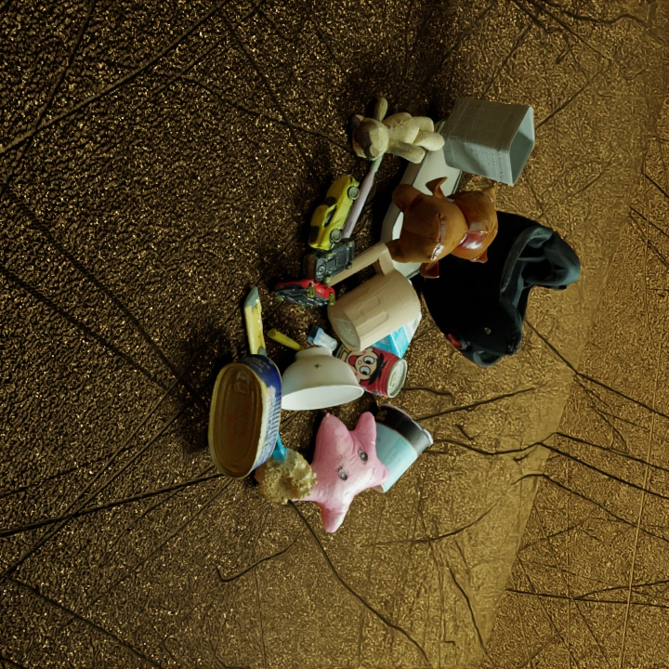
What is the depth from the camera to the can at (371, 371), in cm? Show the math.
Edge pixels: (334, 354), (405, 377)
True span across the line of sight ≈ 11.1 cm
Span in the image = √((405 − 334)² + (377 − 354)²) = 75 px
Focal length ≈ 850 px
Distance = focal length × true span / span in the image = 850 × 11.1 / 75 = 125.8 cm
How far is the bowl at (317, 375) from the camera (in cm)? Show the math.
Edge pixels: (281, 389), (364, 389)
True span across the line of sight ≈ 11.0 cm
Span in the image = 364 − 281 = 83 px
Distance = focal length × true span / span in the image = 850 × 11.0 / 83 = 112.7 cm
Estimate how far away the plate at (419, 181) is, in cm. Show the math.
Edge pixels: (444, 121), (406, 277)
True span across the line of sight ≈ 24.8 cm
Span in the image = √((444 − 406)² + (277 − 121)²) = 161 px
Distance = focal length × true span / span in the image = 850 × 24.8 / 161 = 130.9 cm
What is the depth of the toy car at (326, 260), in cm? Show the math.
Edge pixels: (303, 269), (355, 249)
True span across the line of sight ≈ 7.3 cm
Span in the image = √((355 − 303)² + (269 − 249)²) = 56 px
Distance = focal length × true span / span in the image = 850 × 7.3 / 56 = 110.8 cm
